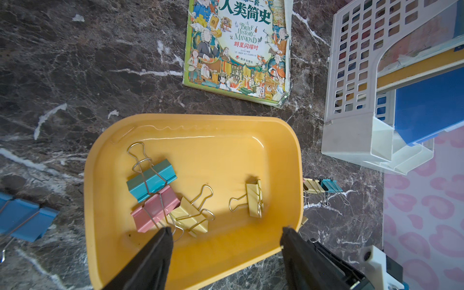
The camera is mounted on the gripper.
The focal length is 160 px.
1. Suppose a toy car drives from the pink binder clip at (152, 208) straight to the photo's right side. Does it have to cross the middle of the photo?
yes
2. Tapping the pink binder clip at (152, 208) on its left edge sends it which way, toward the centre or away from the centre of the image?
toward the centre
